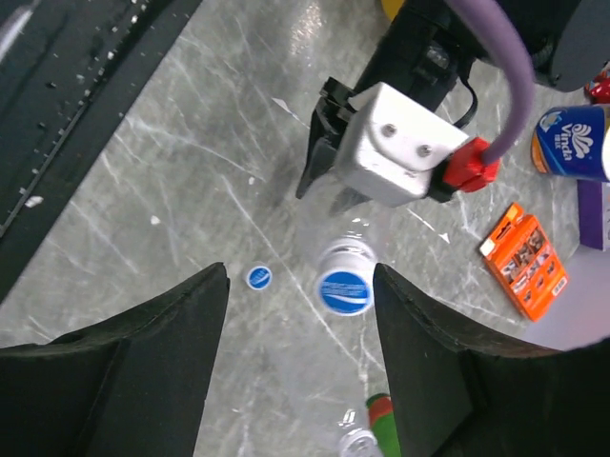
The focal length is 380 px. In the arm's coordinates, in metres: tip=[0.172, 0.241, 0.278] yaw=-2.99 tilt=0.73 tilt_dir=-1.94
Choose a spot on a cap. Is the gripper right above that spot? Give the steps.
Cap: at (344, 285)
Going straight down, the gripper lands at: (203, 183)
Error right in the picture ~ 0.029 m
Error up in the picture ~ -0.016 m
Picture right, in the arm's axes = (cos(yaw), sin(yaw)) = (cos(-2.99), sin(-2.99)) = (-0.989, -0.151)
Picture up, in the arm's axes = (-sin(yaw), cos(yaw)) = (0.151, -0.989)
Move = error right * picture right + error up * picture up = 0.029 * (-0.989, -0.151) + (-0.016) * (0.151, -0.989) = (-0.031, 0.011) m
Goal = tip + move = (0.172, 0.241) + (-0.031, 0.011) = (0.141, 0.252) m
Length of the move = sqrt((-0.031)**2 + 0.011**2) = 0.033 m
Lined up (within 0.02 m)? 0.033 >= 0.02, so no
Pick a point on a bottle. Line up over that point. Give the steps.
Bottle: at (341, 228)
Going straight down, the gripper lands at: (203, 183)
Error right in the picture ~ 0.042 m
Error up in the picture ~ 0.004 m
Picture right, in the arm's axes = (cos(yaw), sin(yaw)) = (cos(-2.99), sin(-2.99)) = (-0.989, -0.151)
Picture up, in the arm's axes = (-sin(yaw), cos(yaw)) = (0.151, -0.989)
Move = error right * picture right + error up * picture up = 0.042 * (-0.989, -0.151) + 0.004 * (0.151, -0.989) = (-0.041, -0.010) m
Goal = tip + move = (0.172, 0.241) + (-0.041, -0.010) = (0.131, 0.231) m
Length of the move = sqrt((-0.041)**2 + (-0.010)**2) = 0.042 m
Lined up already (within 0.02 m)? 0.042 >= 0.02, so no
